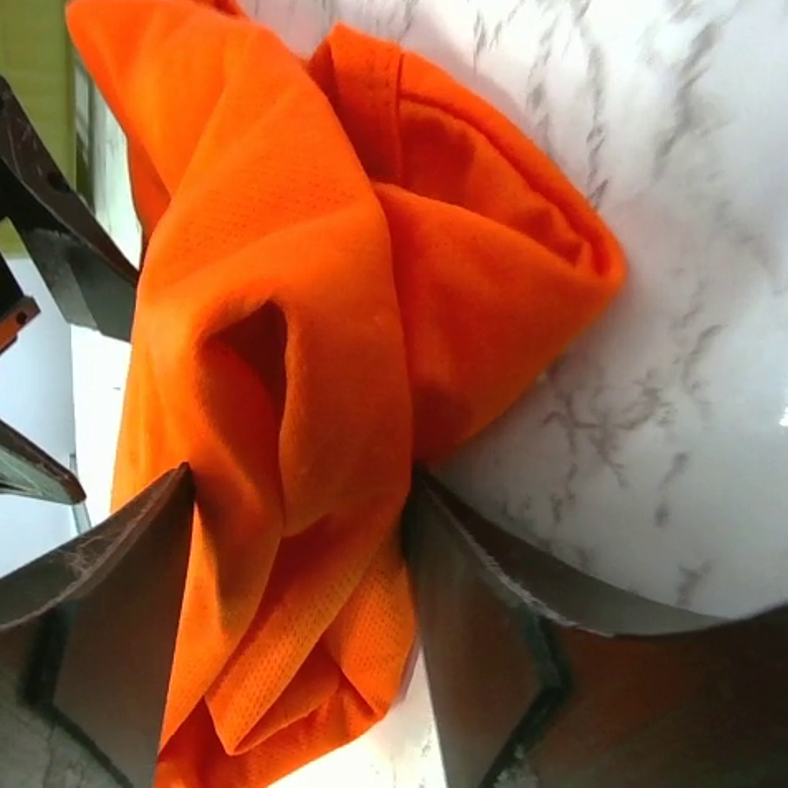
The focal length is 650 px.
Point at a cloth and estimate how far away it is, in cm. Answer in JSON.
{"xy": [371, 262], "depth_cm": 10.9}
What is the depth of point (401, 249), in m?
0.114
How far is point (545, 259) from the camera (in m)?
0.100
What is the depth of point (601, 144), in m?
0.100
